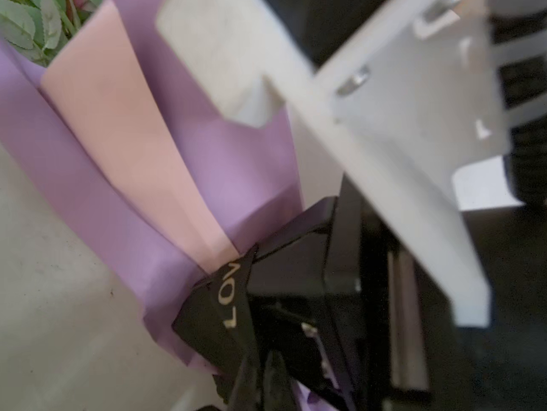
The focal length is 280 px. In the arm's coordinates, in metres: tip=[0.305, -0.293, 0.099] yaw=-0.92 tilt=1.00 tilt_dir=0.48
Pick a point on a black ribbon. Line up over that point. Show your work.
Black ribbon: at (228, 305)
Where the gripper would land: (224, 373)
Offset right in the picture ≈ -0.012 m
Offset up in the picture ≈ 0.018 m
Picture right, in the arm's axes = (cos(yaw), sin(yaw)) = (cos(-0.92), sin(-0.92)) = (0.606, -0.796)
Picture up, in the arm's axes = (-sin(yaw), cos(yaw)) = (0.796, 0.606)
Move = offset right × picture right + offset up × picture up = -0.012 × (0.606, -0.796) + 0.018 × (0.796, 0.606) = (0.007, 0.020) m
Goal = tip + move = (0.305, -0.293) + (0.007, 0.020) = (0.312, -0.273) m
Distance to move = √(0.007² + 0.020²) = 0.021 m
Lined up to begin with (within 0.02 m)? 0.021 ≥ 0.02, so no
